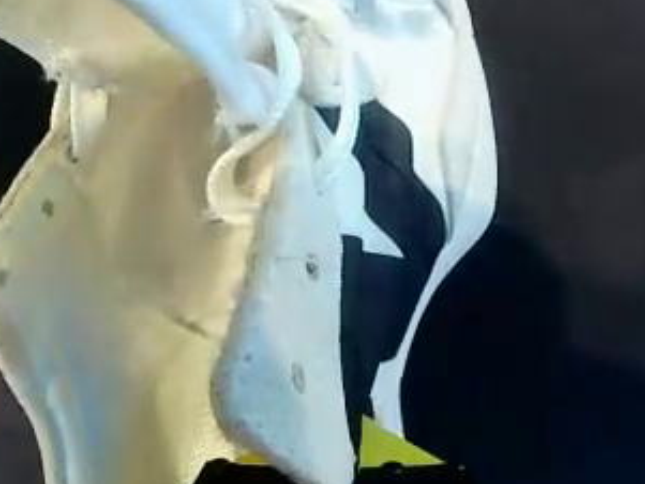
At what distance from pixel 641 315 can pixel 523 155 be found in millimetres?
86

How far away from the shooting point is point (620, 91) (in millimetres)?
160

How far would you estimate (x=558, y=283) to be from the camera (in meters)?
0.17

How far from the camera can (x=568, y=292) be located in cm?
16.4

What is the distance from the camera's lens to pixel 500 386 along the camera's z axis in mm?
169

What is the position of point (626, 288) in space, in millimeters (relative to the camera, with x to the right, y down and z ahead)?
(127, 19, 157)

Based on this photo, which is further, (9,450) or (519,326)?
(9,450)

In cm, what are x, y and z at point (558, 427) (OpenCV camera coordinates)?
(10.0, 7.9, 16.1)

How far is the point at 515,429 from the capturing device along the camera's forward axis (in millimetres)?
166

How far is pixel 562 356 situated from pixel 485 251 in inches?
2.19

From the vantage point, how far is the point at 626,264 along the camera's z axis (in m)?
0.16

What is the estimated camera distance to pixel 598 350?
15.9 centimetres

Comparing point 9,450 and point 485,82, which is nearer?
point 485,82

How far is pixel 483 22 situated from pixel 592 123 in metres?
0.07

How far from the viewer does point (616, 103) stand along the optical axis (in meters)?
0.16

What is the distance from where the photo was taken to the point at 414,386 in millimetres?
179

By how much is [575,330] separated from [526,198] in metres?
0.06

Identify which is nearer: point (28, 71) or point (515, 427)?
point (515, 427)

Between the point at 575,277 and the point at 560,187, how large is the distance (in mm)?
38

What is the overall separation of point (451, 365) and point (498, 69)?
0.419 ft

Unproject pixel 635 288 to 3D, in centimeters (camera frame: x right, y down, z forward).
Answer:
(13.1, 1.9, 15.6)
